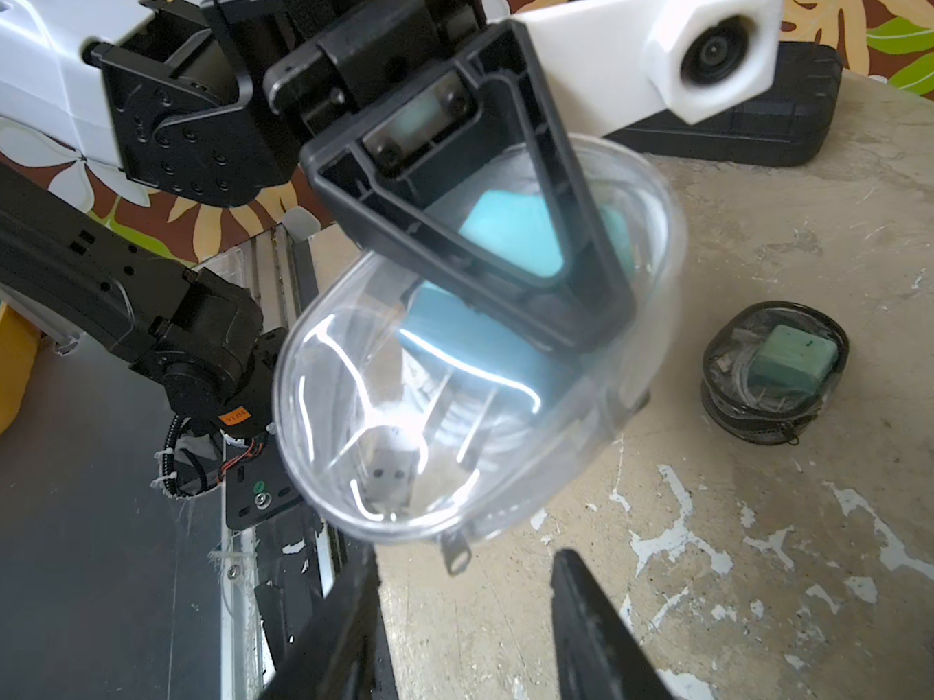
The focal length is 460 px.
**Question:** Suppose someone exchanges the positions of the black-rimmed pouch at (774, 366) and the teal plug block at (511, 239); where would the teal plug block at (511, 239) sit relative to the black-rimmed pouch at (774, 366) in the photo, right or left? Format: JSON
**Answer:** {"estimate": "right"}

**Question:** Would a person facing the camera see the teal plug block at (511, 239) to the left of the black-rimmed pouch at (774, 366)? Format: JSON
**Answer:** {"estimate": "no"}

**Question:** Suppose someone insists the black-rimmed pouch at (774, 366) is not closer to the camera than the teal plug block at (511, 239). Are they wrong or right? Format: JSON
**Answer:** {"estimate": "right"}

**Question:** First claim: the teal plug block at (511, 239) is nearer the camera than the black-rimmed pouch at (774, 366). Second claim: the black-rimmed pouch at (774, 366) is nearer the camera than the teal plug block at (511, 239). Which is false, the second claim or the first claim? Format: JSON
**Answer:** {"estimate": "the second claim"}

